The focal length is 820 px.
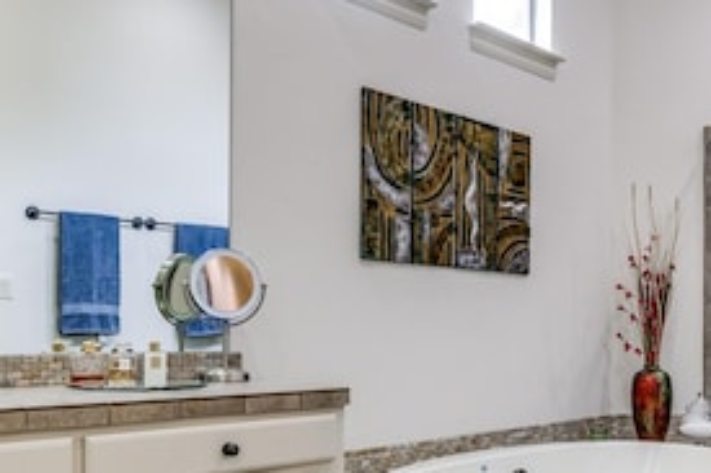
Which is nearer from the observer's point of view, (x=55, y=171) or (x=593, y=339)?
(x=55, y=171)

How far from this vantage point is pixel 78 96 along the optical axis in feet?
7.72

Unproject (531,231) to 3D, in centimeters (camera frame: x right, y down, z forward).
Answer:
(78, -2, 357)

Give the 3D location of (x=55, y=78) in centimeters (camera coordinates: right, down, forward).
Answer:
(-79, -41, 232)

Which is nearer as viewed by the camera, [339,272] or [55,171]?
[55,171]

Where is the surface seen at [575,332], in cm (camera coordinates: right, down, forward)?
(103, 45, 373)

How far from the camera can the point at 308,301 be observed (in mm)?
2743

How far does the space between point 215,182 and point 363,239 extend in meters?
0.60

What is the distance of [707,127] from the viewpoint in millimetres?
3943

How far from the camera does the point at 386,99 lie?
3027 millimetres

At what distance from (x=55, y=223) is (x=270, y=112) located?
2.54ft

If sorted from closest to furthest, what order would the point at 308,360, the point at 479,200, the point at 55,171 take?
1. the point at 55,171
2. the point at 308,360
3. the point at 479,200

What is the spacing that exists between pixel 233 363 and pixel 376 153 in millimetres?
934

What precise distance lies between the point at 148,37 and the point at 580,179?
2.15 m

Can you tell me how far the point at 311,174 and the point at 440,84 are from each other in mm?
763

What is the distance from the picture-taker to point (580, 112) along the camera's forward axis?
12.7 ft

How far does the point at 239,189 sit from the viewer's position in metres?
2.59

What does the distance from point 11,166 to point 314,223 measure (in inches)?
37.2

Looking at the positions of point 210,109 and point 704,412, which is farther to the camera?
point 704,412

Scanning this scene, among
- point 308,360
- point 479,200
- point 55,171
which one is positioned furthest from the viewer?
point 479,200

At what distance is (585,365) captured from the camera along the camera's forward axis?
12.3ft

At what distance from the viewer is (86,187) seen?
2.33m

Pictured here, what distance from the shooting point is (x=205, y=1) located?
2584 mm
